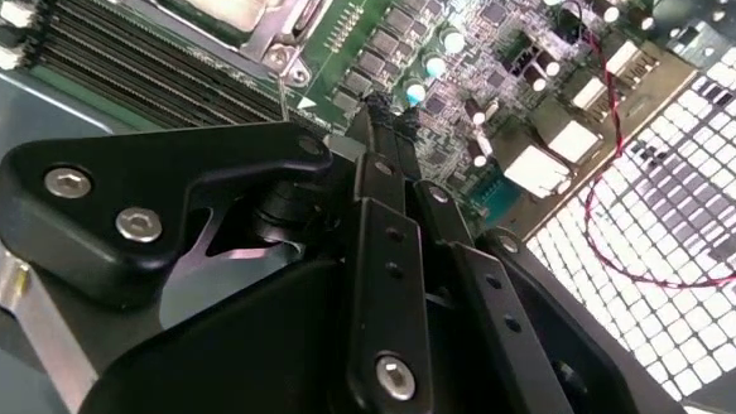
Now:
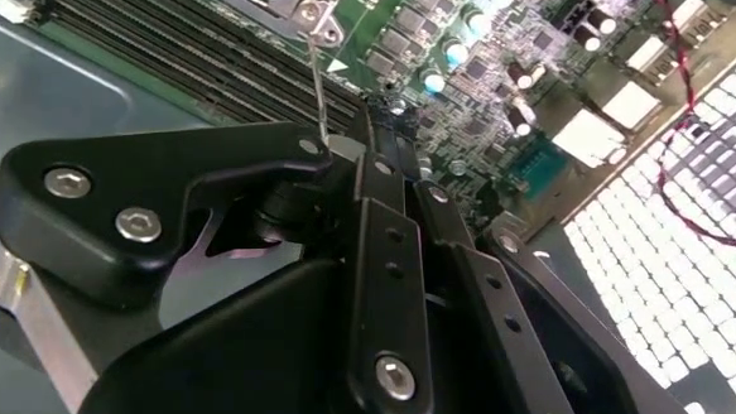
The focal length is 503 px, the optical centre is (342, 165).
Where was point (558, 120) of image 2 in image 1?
[510, 154]
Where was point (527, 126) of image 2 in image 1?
[483, 158]
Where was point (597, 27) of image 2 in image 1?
[544, 68]
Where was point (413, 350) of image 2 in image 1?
on the gripper
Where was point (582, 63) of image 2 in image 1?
[534, 99]
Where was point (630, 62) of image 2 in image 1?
[575, 100]
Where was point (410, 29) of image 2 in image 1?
[372, 71]
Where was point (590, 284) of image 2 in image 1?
hidden
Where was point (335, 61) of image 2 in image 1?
[304, 98]
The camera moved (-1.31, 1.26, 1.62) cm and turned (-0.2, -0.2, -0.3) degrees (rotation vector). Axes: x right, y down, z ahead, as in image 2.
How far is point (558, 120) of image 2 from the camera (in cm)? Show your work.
Match in image 1: (510, 154)
Lens distortion: small
Without the rotation = (510, 154) rotated by (0.2, 0.2, 0.3) degrees = (512, 153)
Disparity in x = 512 - 558 = -46 px
Pixels from centre = 512 - 342 = 170 px
Depth = (focal length × move right - pixels from centre × move ahead) / disparity = (503 × (-1.31) - 170 × 1.62) / (-46) = (-658.93 - 275.4) / (-46) = -934.33 / (-46) = 20.3 cm
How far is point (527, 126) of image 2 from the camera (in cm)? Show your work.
Match in image 1: (483, 158)
Lens distortion: small
Without the rotation = (483, 158) rotated by (0.2, 0.2, 0.3) degrees = (485, 157)
Disparity in x = 485 - 527 = -42 px
Pixels from centre = 485 - 342 = 143 px
Depth = (focal length × move right - pixels from centre × move ahead) / disparity = (503 × (-1.31) - 143 × 1.62) / (-42) = (-658.93 - 231.66) / (-42) = -890.59 / (-42) = 21.2 cm
